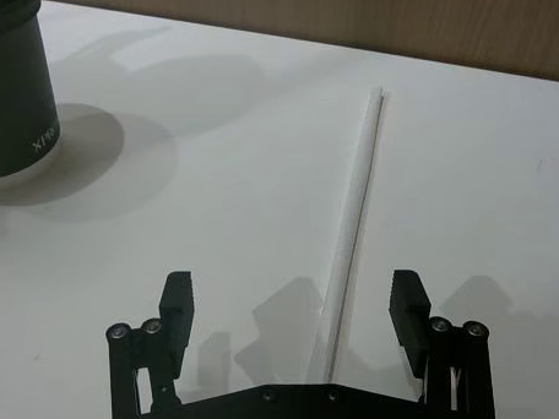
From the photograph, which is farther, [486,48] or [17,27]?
[486,48]

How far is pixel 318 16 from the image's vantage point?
1.207 feet

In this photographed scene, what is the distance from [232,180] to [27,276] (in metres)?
0.113

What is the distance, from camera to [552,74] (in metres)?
0.343

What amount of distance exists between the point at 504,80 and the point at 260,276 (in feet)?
0.784

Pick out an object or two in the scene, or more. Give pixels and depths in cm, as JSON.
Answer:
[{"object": "straw", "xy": [354, 215], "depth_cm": 25.4}]

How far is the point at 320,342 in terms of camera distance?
0.666ft

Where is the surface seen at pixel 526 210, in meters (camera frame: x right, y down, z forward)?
(0.131, 0.000, 0.260)

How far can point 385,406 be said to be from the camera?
11.4cm

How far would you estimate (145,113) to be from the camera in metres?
0.309

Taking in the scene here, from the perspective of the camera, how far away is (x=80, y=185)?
0.857ft

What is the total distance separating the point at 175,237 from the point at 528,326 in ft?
0.538

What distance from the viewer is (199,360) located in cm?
19.5

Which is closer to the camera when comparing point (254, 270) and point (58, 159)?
point (254, 270)

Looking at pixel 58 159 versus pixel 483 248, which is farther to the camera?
pixel 58 159

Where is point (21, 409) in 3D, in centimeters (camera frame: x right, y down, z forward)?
(-9.6, 7.4, 17.9)

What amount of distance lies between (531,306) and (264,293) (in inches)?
4.65

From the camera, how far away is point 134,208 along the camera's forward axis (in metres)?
0.251
